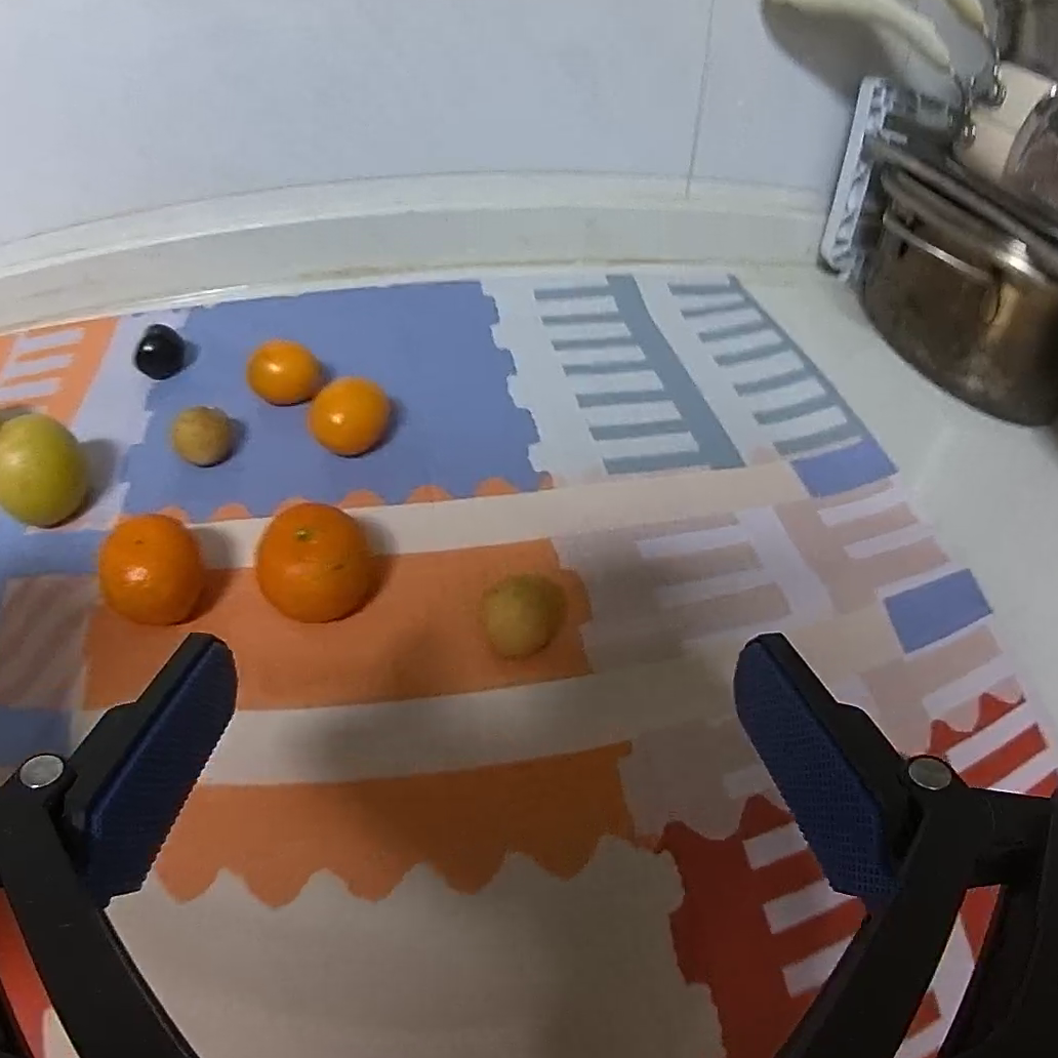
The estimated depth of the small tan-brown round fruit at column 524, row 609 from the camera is 7.7 in.
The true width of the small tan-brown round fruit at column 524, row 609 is 1.1 in.
